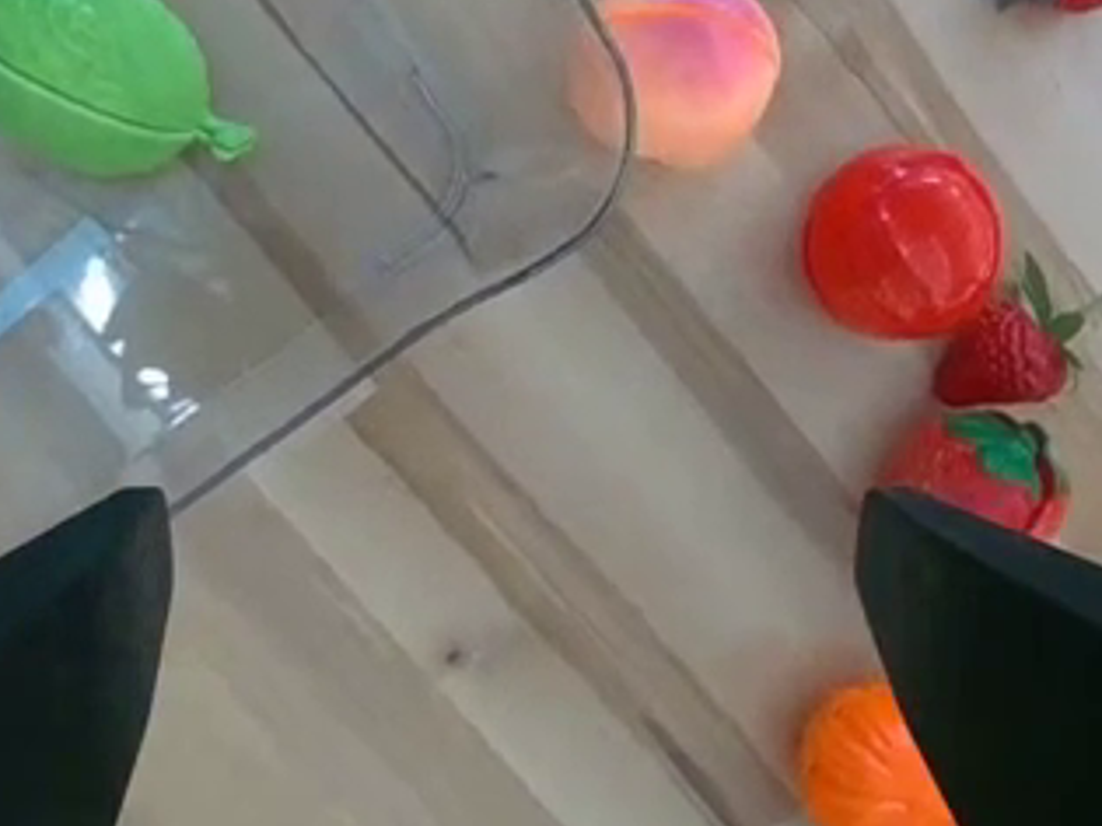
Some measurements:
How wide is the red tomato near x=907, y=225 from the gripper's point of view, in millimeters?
52 mm
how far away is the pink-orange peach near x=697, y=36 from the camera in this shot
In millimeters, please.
288 mm
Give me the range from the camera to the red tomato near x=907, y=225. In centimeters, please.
30.5 cm
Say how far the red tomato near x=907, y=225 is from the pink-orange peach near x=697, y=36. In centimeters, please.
7.7 cm
